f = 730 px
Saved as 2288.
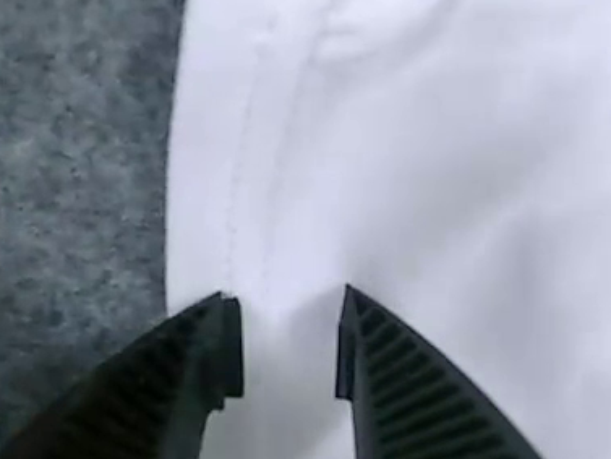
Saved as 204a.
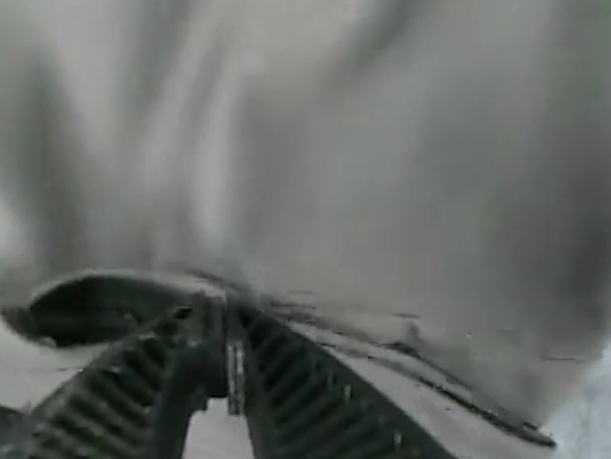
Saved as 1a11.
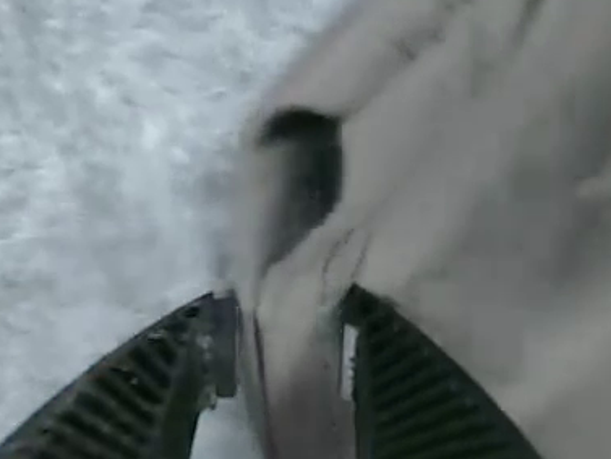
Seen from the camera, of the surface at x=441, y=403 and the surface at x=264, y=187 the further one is the surface at x=264, y=187.
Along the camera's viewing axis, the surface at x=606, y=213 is 14.1 cm out.
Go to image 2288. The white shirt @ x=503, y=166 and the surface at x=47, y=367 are 8.4 cm apart.
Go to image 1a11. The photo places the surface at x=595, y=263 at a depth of 14.3 cm.
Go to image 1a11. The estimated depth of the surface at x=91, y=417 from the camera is 9.9 cm.
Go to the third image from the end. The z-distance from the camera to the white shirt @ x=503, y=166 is 11.7 cm.
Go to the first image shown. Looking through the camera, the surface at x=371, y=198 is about 11.8 cm away.
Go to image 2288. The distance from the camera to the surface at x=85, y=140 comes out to 10.9 cm.
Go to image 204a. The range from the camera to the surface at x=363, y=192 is 13.6 cm.
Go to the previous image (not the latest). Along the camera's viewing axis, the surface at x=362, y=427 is 9.9 cm out.
